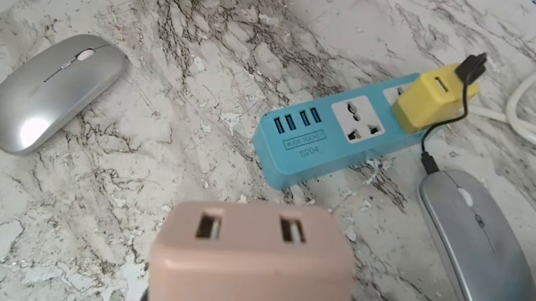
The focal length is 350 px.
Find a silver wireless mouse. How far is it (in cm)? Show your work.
Position in the image: (63, 77)
Edge pixels: (26, 62), (73, 116)
Apparent span = √((73 − 26)² + (116 − 62)²) = 72 px
Actual span ≈ 5.7 cm
Distance = focal length × actual span ÷ apparent span = 350 × 5.7 ÷ 72 = 27.7 cm
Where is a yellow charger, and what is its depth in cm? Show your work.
Position in the image: (431, 101)
Edge pixels: (433, 70), (452, 117)
Apparent span = √((452 − 433)² + (117 − 70)²) = 51 px
Actual span ≈ 3.6 cm
Distance = focal length × actual span ÷ apparent span = 350 × 3.6 ÷ 51 = 24.7 cm
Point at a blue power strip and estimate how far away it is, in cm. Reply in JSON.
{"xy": [313, 138], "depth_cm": 26.3}
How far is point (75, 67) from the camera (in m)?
0.274
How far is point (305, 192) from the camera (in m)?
0.274
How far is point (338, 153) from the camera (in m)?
0.259
